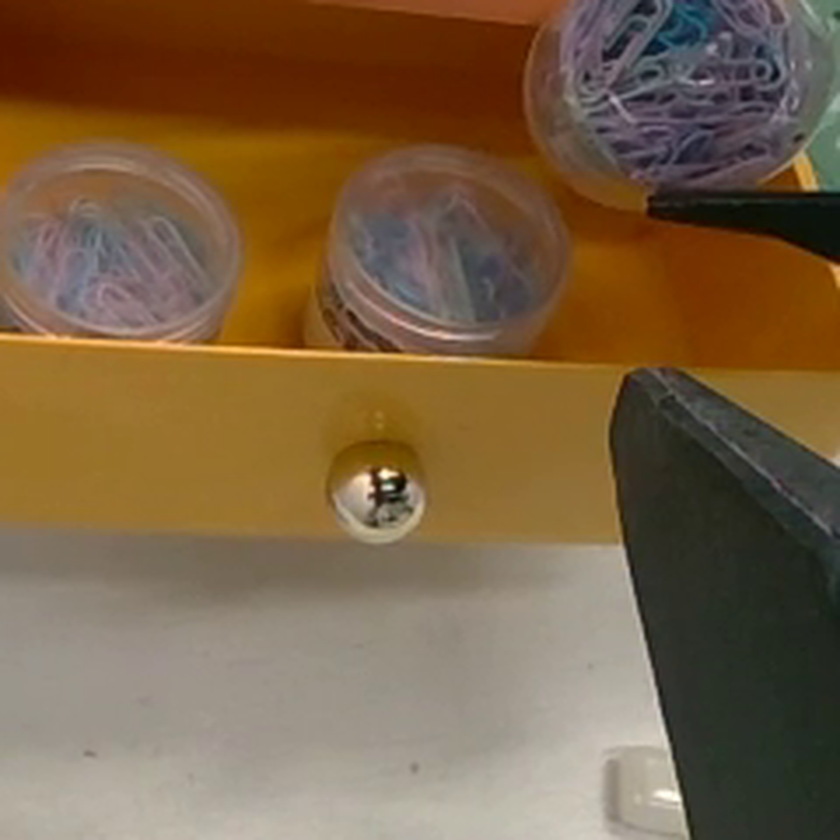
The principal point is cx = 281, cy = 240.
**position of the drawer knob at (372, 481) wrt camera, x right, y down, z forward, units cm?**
2.0, 5.3, 30.2

